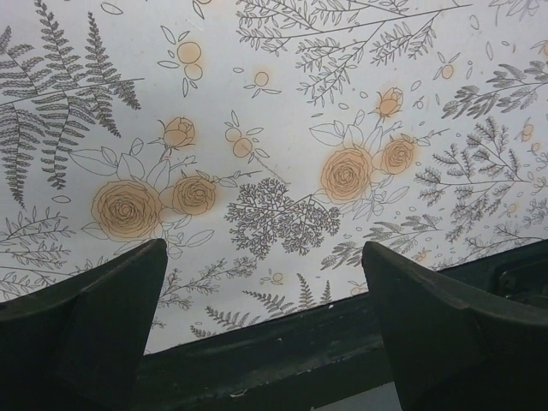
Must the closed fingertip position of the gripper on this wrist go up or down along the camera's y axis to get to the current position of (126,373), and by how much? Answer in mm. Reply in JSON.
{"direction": "down", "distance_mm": 36}

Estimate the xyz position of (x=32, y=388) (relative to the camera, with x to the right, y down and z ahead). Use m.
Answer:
(-0.048, 0.037, 0.068)

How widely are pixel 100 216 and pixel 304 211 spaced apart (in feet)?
0.433

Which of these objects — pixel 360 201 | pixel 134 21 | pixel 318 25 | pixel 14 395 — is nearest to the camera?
pixel 14 395

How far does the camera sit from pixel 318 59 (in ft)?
0.662

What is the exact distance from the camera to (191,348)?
0.842 feet

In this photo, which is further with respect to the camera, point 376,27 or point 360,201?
point 360,201

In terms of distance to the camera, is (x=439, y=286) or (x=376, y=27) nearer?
(x=439, y=286)

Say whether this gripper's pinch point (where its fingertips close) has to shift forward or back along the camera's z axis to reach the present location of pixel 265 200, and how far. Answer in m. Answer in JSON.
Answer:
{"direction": "forward", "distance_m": 0.077}

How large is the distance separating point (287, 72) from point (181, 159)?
8.2 centimetres

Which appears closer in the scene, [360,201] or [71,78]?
[71,78]

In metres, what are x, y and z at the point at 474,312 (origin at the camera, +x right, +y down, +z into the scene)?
(0.045, 0.022, 0.072)

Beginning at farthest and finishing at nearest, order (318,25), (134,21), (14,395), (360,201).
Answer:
(360,201) > (318,25) > (134,21) > (14,395)

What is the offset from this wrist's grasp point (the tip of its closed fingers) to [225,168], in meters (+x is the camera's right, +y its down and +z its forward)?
(-0.025, -0.043, 0.062)

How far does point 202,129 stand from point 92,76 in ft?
0.205

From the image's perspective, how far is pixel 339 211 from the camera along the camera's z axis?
246 mm

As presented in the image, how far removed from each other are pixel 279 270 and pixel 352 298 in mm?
78

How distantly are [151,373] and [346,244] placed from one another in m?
0.180

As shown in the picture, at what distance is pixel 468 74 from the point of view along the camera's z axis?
0.234 metres

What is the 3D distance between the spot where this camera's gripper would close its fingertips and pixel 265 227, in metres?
0.085

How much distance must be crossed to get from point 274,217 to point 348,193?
57 mm

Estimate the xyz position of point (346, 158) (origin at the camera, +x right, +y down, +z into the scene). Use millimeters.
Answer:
(54, -34, 231)

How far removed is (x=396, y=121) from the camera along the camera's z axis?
0.759 feet

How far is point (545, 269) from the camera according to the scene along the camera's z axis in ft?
1.097

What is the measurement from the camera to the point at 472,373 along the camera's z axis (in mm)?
71

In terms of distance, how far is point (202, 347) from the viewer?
0.260 meters

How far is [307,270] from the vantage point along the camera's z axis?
258 mm
